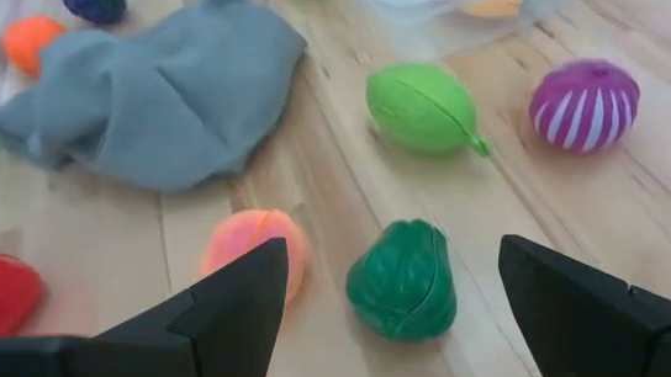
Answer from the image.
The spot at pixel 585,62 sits 8.4 inches from the camera.
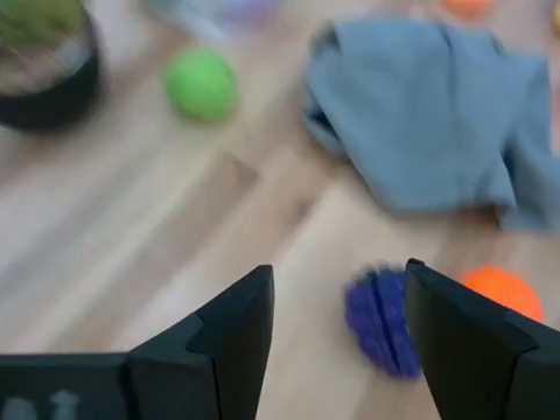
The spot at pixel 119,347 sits 8.7 inches from the camera.
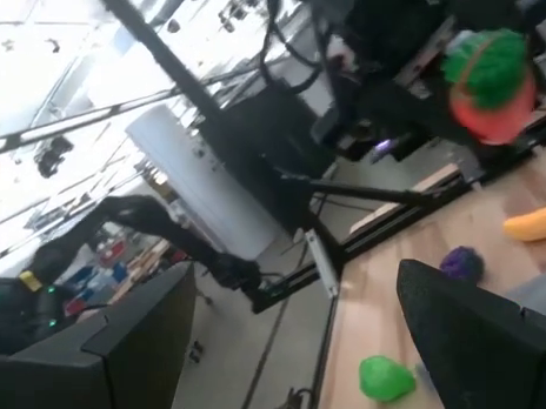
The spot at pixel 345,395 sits 19.9 inches from the camera.
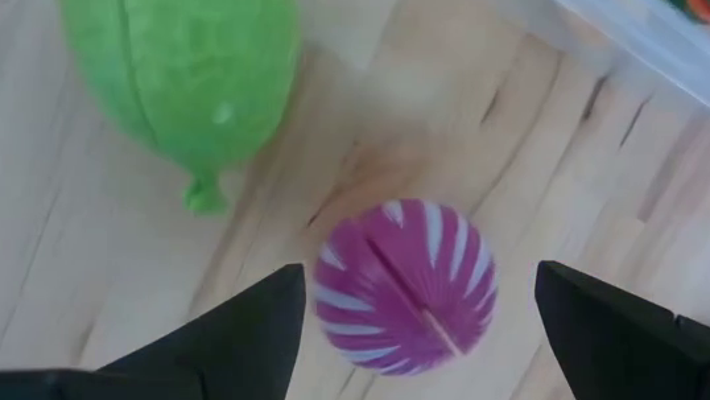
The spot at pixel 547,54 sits 5.7 inches from the camera.
